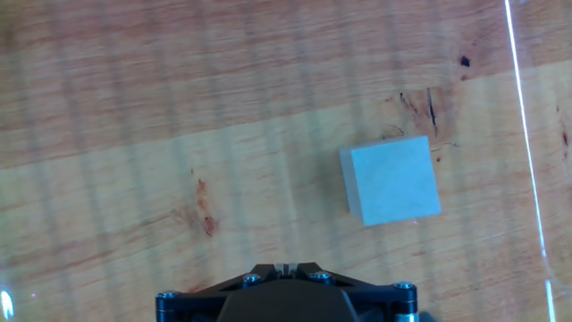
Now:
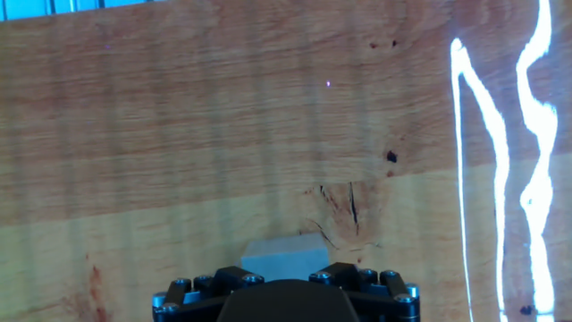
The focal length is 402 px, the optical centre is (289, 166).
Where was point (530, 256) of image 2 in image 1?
out of view
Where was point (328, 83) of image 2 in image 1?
out of view
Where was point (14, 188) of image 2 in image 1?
[118, 112]
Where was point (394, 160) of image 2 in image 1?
[467, 64]
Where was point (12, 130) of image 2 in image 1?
[110, 56]
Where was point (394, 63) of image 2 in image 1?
out of view
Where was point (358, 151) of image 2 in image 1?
[434, 58]
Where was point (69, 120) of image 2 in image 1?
[164, 44]
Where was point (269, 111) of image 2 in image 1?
[350, 25]
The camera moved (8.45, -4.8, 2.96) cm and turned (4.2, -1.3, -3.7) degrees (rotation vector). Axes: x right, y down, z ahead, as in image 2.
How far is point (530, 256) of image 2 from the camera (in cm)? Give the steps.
Match in image 1: out of view, so can't triangulate
Depth: about 33.3 cm
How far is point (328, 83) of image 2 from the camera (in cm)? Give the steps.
Match in image 1: out of view, so can't triangulate
Depth: about 33.1 cm
